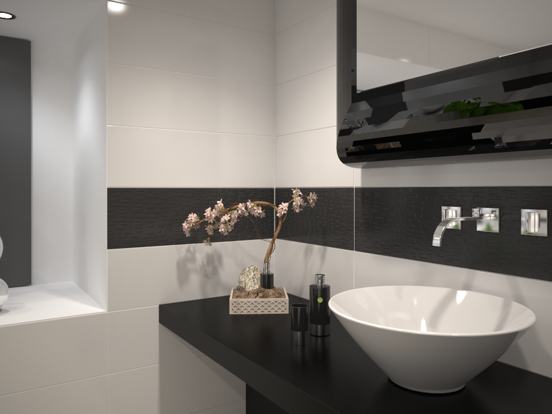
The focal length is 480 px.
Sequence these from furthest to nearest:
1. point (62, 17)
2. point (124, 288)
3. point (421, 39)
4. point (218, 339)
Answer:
point (62, 17)
point (124, 288)
point (218, 339)
point (421, 39)

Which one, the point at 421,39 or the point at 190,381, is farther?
the point at 190,381

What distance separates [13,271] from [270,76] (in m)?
1.80

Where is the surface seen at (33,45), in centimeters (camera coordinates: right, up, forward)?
(-139, 84, 274)

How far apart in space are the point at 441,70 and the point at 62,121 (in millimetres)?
2259

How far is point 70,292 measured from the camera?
8.29 ft

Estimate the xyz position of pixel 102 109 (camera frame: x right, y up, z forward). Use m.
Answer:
(-0.80, 0.38, 2.21)

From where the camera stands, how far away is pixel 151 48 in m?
2.25

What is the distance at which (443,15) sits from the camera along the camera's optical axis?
1.38m

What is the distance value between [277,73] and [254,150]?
17.5 inches

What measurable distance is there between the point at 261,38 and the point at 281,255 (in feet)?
3.85

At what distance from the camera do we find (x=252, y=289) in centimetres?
221

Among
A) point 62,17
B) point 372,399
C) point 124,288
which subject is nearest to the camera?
point 372,399

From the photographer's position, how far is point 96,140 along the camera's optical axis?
7.61 feet

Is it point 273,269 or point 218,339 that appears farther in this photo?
point 273,269

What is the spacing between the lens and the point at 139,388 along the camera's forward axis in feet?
7.30

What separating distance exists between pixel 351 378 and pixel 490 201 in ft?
2.34

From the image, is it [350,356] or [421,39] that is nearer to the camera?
[421,39]

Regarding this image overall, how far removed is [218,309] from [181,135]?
0.85 metres

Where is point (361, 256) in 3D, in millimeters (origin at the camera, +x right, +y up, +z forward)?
(367, -280, 2054)

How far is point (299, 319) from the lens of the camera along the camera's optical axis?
168 centimetres

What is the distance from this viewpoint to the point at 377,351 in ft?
4.08

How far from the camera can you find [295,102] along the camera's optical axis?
2463 mm
